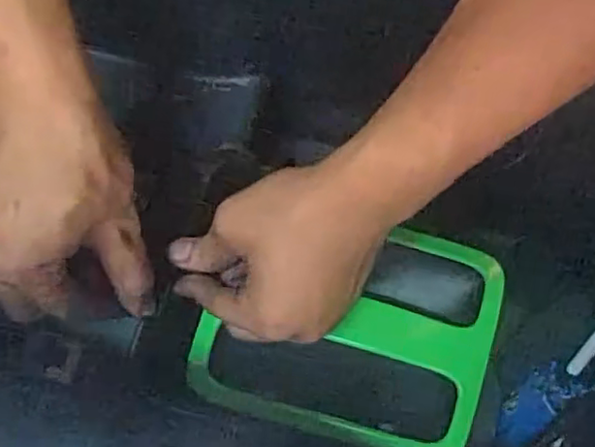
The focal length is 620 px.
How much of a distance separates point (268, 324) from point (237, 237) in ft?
0.151

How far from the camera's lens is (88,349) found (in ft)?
1.257

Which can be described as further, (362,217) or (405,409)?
(405,409)

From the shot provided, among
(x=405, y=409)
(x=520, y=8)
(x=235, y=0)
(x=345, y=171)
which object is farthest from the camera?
(x=235, y=0)

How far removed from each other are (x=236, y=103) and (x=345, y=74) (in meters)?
0.072

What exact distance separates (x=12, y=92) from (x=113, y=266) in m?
0.091

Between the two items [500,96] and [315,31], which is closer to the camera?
[500,96]

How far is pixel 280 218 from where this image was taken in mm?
310

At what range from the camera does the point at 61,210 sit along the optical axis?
11.17 inches

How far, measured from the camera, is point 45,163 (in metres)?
0.283

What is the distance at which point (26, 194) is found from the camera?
0.925 ft

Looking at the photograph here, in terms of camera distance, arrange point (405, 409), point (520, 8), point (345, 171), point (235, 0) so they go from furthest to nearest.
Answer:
point (235, 0) > point (405, 409) > point (345, 171) > point (520, 8)

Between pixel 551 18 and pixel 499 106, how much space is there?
39 mm

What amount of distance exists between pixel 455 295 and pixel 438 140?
0.133m

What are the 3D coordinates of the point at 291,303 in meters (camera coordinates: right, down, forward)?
(-0.002, 0.040, 0.311)

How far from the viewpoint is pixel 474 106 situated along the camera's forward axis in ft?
0.921

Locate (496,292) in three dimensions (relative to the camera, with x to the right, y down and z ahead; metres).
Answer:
(0.125, 0.043, 0.379)

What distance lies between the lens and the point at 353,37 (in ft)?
1.379

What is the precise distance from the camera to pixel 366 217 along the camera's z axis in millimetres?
305

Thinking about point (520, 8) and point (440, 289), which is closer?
point (520, 8)

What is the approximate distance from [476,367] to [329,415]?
0.094 m

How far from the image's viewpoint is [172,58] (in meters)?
0.407

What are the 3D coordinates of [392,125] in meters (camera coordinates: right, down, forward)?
(0.045, -0.044, 0.298)
